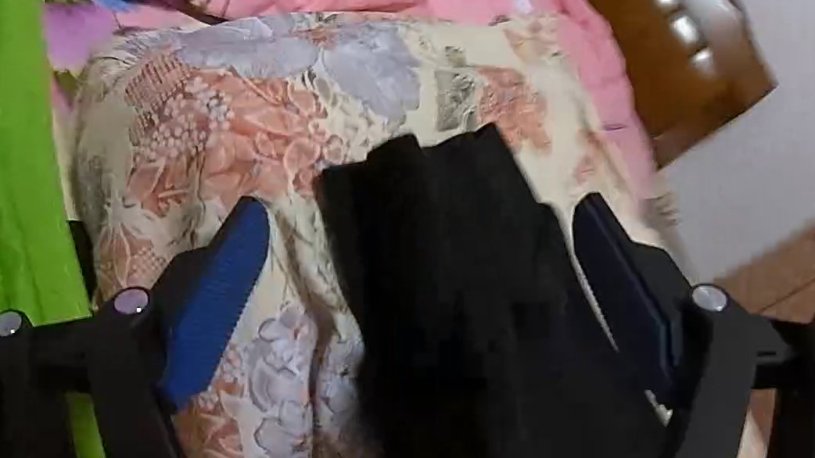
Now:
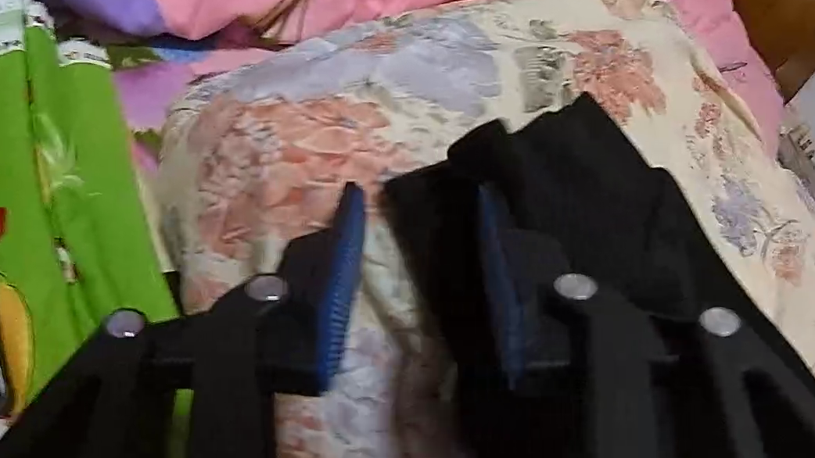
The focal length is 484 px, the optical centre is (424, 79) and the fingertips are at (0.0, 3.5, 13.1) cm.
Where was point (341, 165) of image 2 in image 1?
[284, 146]
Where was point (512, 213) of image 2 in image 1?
[422, 220]
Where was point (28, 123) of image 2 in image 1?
out of view
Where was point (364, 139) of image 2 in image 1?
[305, 125]
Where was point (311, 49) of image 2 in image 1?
[249, 28]
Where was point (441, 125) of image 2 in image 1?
[368, 127]
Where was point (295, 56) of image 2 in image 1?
[235, 31]
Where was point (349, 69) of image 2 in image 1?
[293, 55]
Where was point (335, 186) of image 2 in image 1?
[278, 165]
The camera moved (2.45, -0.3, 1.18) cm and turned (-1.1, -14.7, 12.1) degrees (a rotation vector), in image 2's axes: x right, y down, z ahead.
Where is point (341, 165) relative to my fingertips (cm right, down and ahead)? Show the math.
In image 1: (284, 146)
Lens distortion: small
Corrected for the turn = (284, 146) rotated by (1.1, 14.7, -12.1) degrees = (427, 148)
Disparity in x = 427 - 341 = 86 px
Pixels from centre = 427 - 424 = 3 px
Depth = (focal length · move right - pixels from centre · move ahead) / disparity = (484 · 2.45 - 3 · 1.18) / 86 = (1185.8 - 3.54) / 86 = 1182.26 / 86 = 13.7 cm
Right of the camera = (x - centre x) · depth / focal length = (341 - 424) · 13.7 / 484 = -2.3 cm
Down from the camera = (y - centre y) · depth / focal length = (165 - 79) · 13.7 / 484 = 2.4 cm
From the fingertips = (right, down, depth) - fingertips = (-2.3, 2.4, 13.7) - (0.0, 3.5, 13.1) = (-2.3, -1.1, 0.6) cm
Between the fingers? maybe
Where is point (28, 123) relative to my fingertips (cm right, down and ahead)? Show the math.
In image 1: out of view, so can't triangulate
Depth ≈ 17.6 cm
Right of the camera ≈ -19.3 cm
Down from the camera ≈ 2.1 cm
From the fingertips = (right, down, depth) - fingertips = (-19.3, 2.1, 17.6) - (0.0, 3.5, 13.1) = (-19.3, -1.4, 4.5) cm
Between the fingers? no
